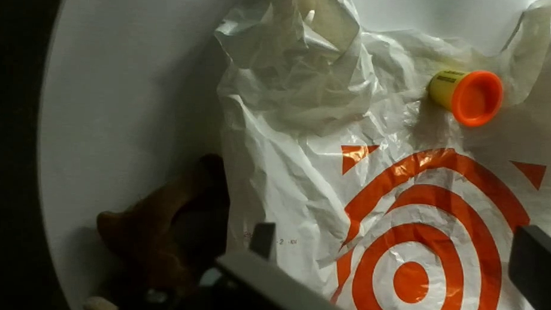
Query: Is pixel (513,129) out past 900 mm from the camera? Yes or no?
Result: no
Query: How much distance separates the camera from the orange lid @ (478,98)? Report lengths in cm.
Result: roughly 39.9 cm
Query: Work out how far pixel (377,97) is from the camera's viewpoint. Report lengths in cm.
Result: roughly 41.0 cm
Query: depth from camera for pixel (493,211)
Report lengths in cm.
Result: roughly 45.9 cm
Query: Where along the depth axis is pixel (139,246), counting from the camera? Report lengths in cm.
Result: roughly 38.2 cm
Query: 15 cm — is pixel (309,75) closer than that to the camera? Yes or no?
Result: no
